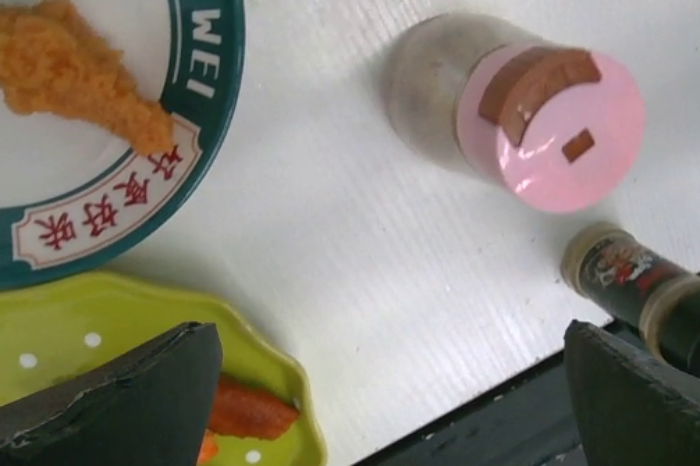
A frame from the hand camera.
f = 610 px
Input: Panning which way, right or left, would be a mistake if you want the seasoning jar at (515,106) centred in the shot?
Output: Left
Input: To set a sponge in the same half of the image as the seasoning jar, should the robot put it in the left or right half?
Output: Right
